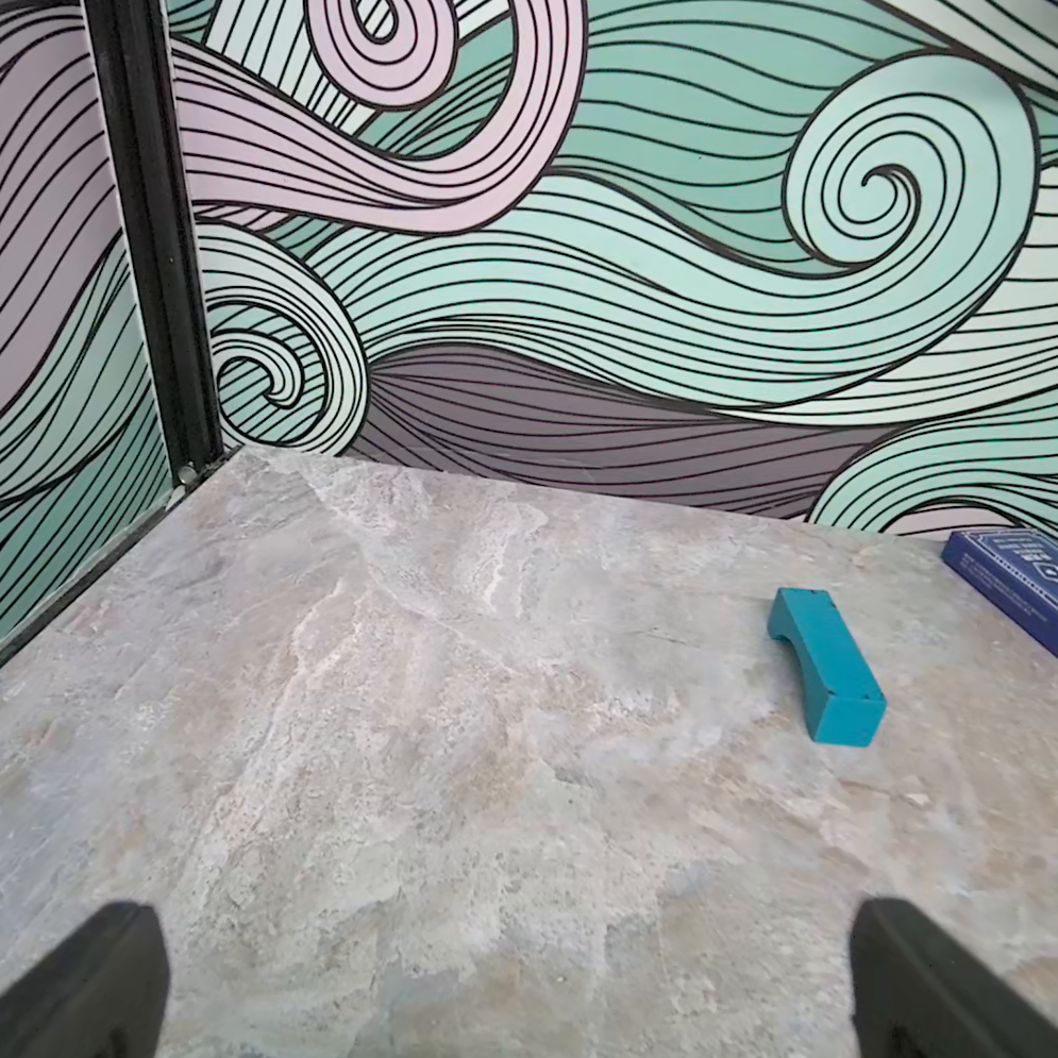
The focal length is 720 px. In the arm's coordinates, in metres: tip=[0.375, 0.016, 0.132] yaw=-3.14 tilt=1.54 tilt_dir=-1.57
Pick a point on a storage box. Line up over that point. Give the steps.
Storage box: at (1038, 582)
Spot straight below the gripper: below the picture
Gap right in the picture ≈ 0.293 m
Gap up in the picture ≈ 0.265 m
Picture right, in the arm's axes = (cos(yaw), sin(yaw)) = (cos(-3.14), sin(-3.14)) = (-1.000, -0.002)
Picture up, in the arm's axes = (-sin(yaw), cos(yaw)) = (0.002, -1.000)
Move = gap right × picture right + gap up × picture up = 0.293 × (-1.000, -0.002) + 0.265 × (0.002, -1.000) = (-0.292, -0.266) m
Target = tip + move = (0.375, 0.016) + (-0.292, -0.266) = (0.083, -0.250) m
Distance to move = √((-0.292)² + (-0.266)²) = 0.395 m
Lined up before the move (within 0.02 m)? 0.395 ≥ 0.02, so no
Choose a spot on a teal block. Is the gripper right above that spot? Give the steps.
Teal block: at (839, 688)
Spot straight below the gripper: below the picture
Gap right in the picture ≈ 0.145 m
Gap up in the picture ≈ 0.172 m
Picture right, in the arm's axes = (cos(yaw), sin(yaw)) = (cos(-3.14), sin(-3.14)) = (-1.000, -0.002)
Picture up, in the arm's axes = (-sin(yaw), cos(yaw)) = (0.002, -1.000)
Move = gap right × picture right + gap up × picture up = 0.145 × (-1.000, -0.002) + 0.172 × (0.002, -1.000) = (-0.145, -0.172) m
Target = tip + move = (0.375, 0.016) + (-0.145, -0.172) = (0.230, -0.156) m
Distance to move = √((-0.145)² + (-0.172)²) = 0.225 m
Lined up (within 0.02 m)? 0.225 ≥ 0.02, so no
